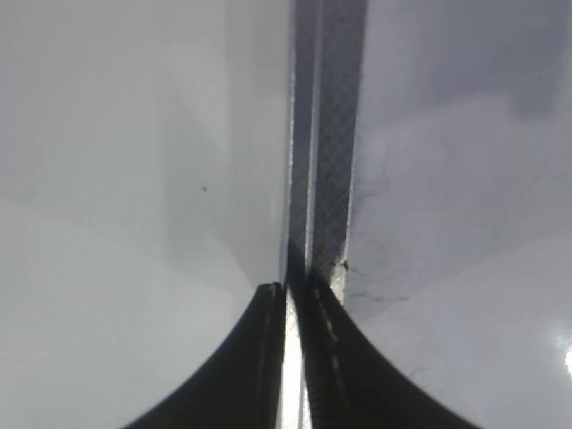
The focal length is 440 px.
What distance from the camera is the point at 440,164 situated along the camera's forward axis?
0.110m

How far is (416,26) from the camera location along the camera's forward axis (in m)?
0.099

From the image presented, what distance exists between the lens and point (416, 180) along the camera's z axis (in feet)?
0.363

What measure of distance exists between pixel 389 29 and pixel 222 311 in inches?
3.41

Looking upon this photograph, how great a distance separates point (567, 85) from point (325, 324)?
8.0 centimetres

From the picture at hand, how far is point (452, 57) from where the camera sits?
0.333 feet

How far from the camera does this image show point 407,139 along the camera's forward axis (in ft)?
0.352

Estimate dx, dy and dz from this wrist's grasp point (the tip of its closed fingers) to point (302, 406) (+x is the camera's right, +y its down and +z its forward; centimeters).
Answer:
(0.3, 3.1, 1.4)

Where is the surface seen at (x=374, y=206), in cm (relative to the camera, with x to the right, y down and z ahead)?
(2.3, 0.2, 11.3)

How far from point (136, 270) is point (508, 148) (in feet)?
0.335

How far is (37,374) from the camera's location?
13.3 centimetres

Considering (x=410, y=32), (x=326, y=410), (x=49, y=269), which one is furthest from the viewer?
(x=49, y=269)

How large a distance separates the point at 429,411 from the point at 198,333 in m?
0.080

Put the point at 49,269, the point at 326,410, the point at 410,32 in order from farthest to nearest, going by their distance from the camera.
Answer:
the point at 49,269 > the point at 410,32 > the point at 326,410

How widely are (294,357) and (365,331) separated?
22 millimetres

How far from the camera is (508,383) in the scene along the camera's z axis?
0.133 metres

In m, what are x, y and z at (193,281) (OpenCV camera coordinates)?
(-0.026, 0.023, 0.124)

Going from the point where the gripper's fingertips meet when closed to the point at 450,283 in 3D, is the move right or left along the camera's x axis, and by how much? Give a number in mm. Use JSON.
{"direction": "right", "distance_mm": 42}

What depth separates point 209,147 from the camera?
111 millimetres

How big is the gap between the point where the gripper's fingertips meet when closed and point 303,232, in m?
0.024

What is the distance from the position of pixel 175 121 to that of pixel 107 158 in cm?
2.0

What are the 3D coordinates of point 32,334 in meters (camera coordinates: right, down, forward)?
(-0.073, 0.039, 0.129)

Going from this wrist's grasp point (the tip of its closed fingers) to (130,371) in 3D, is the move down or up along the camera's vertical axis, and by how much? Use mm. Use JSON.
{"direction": "down", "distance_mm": 20}

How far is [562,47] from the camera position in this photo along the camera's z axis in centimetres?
10.2

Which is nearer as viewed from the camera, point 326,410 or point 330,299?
point 326,410

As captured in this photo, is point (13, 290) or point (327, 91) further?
point (13, 290)

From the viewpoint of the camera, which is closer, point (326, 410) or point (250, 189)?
point (326, 410)
